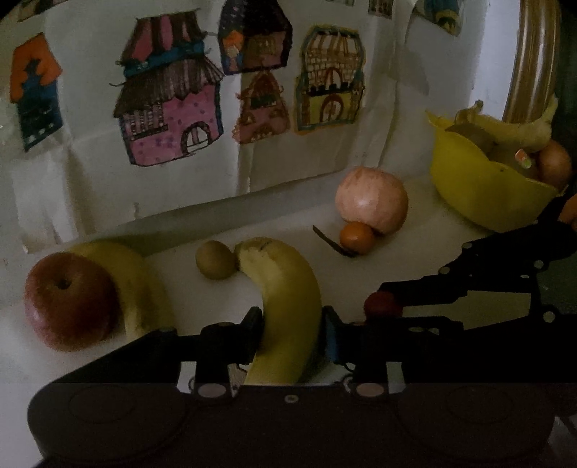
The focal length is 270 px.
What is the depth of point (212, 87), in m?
0.162
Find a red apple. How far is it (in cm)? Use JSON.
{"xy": [70, 301], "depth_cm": 11.9}
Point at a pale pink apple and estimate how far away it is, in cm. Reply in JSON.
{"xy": [371, 200], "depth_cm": 21.6}
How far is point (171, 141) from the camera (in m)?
0.171
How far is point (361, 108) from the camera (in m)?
0.243
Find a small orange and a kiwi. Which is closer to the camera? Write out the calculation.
Small orange: at (357, 238), depth: about 21.8 cm
Kiwi: at (215, 260), depth: about 19.0 cm
Depths: 19.0 < 21.8
Closer to the camera: kiwi
